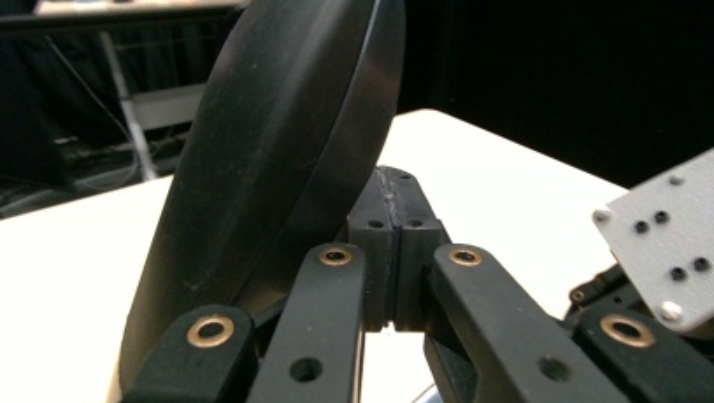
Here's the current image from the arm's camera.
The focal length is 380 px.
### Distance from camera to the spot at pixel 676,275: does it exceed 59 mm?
yes

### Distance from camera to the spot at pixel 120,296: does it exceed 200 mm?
yes

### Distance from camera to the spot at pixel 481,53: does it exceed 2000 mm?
no

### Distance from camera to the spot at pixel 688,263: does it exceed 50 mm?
yes

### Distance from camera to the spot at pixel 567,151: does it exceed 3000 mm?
no

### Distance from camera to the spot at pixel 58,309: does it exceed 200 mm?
yes

